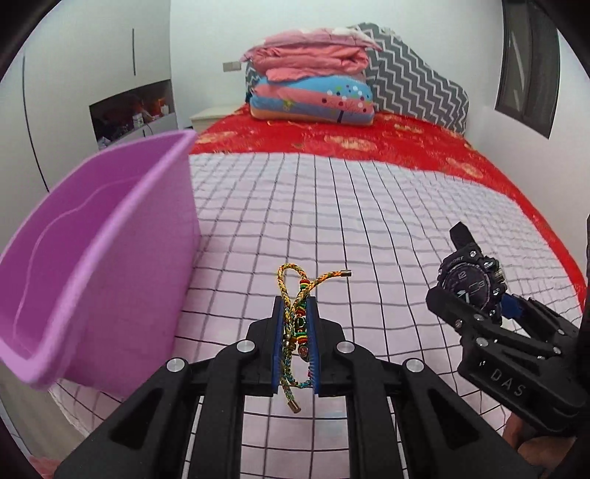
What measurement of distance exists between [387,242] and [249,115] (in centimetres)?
118.9

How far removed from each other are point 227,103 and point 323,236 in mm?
2017

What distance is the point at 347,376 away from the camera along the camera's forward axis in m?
0.064

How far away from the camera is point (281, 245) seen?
1.230 feet

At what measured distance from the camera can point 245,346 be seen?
74 millimetres

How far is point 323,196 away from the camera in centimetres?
49.4

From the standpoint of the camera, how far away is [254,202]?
459 mm

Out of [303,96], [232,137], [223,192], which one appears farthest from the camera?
[303,96]

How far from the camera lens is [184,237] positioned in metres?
0.293

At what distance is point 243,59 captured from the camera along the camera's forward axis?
839 millimetres

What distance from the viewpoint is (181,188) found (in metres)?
0.260

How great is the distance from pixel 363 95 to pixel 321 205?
83.6cm

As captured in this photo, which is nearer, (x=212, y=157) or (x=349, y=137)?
(x=212, y=157)

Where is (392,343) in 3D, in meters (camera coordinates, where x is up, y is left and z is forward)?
(-0.128, -0.127, 0.258)

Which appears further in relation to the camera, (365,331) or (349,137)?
(349,137)

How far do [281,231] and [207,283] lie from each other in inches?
6.33

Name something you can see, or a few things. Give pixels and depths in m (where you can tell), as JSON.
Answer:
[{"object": "checked cloth", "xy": [332, 221], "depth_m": 0.429}, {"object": "braided bracelet", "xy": [297, 295]}, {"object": "red bedspread", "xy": [369, 140], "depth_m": 0.882}, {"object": "purple bin", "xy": [92, 265]}]

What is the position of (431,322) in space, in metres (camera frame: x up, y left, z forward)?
(-0.113, -0.199, 0.275)
